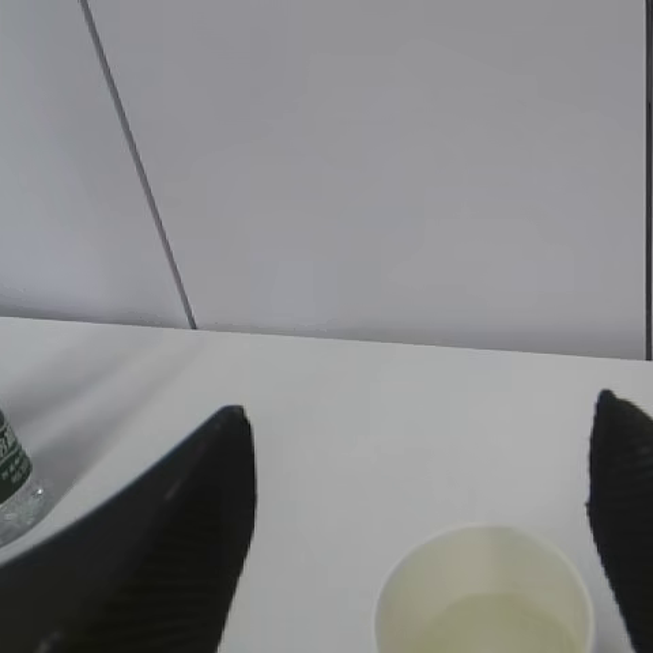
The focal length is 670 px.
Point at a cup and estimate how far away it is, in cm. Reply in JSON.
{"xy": [480, 588], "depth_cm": 26.1}
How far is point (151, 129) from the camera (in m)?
0.54
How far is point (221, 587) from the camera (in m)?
0.10
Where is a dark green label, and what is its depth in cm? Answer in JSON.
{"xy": [8, 461], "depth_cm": 40.9}
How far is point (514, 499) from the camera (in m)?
0.38
